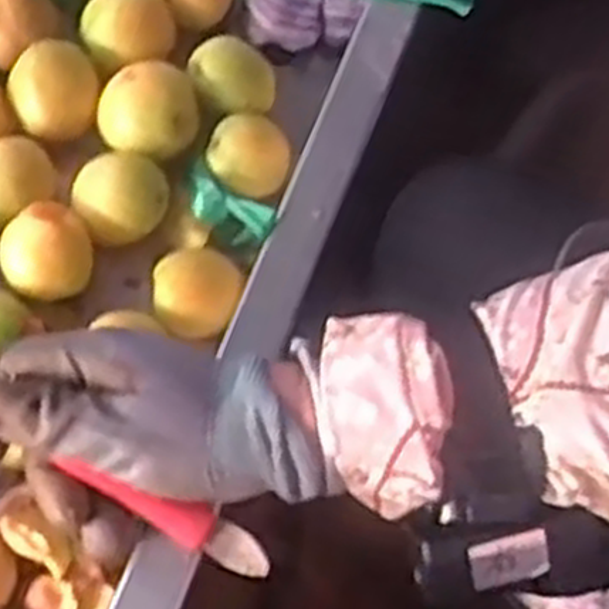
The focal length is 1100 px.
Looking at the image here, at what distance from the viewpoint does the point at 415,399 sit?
1.357 feet

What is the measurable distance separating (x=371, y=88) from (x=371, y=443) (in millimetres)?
213

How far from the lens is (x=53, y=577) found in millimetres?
483

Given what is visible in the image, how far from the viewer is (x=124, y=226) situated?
1.766 feet

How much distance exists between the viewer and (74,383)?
0.421 metres

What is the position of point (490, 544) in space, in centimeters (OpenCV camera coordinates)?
(7.1, 9.2, 45.6)

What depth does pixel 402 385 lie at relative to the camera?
415 millimetres

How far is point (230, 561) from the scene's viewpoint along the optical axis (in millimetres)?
469

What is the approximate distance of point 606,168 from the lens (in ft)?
4.008

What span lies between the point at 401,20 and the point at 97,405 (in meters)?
0.274

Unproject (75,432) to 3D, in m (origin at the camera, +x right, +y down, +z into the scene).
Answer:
(-0.085, 0.047, 0.409)

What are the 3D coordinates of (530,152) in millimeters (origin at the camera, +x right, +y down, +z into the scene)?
(234, -161, 1186)

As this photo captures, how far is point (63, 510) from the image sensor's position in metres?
0.435

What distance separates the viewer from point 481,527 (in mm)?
456
